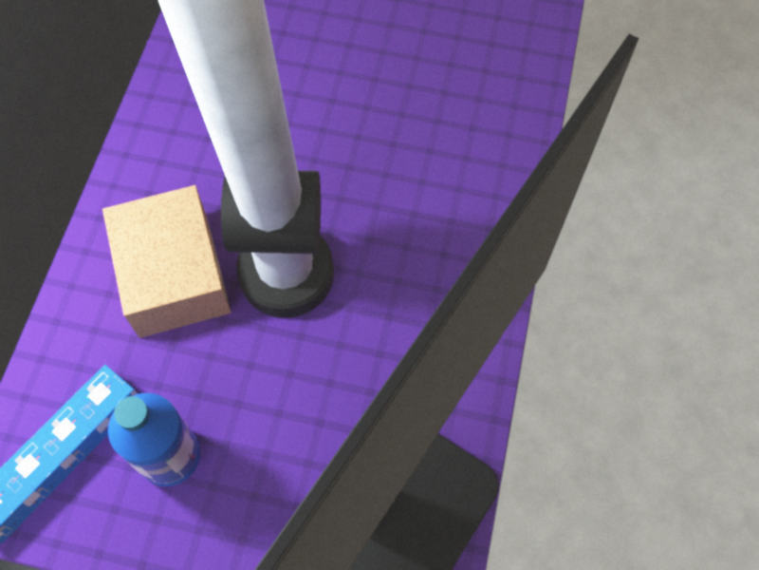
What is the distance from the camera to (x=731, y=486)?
178.2 cm

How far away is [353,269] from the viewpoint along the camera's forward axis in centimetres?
106.3

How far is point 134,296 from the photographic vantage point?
0.970 meters

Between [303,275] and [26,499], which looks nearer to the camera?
[26,499]

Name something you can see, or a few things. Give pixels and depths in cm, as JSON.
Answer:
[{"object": "bottle", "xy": [154, 439], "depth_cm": 83.9}]

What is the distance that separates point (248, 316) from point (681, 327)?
1213 mm

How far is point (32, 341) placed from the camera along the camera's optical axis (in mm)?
1022

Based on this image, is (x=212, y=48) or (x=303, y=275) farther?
(x=303, y=275)

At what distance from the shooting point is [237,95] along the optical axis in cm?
63.3

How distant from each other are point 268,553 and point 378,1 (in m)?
0.945

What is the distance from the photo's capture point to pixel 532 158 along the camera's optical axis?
1130 millimetres

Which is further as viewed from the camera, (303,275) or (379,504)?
(303,275)

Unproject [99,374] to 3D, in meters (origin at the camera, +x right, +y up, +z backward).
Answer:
(-0.309, -0.099, -0.965)

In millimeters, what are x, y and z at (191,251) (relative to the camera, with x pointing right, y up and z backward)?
(-214, 38, -994)

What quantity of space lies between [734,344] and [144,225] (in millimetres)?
1396

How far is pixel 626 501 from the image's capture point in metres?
1.769

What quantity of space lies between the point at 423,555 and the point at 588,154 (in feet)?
1.488

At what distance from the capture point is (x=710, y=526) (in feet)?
5.738
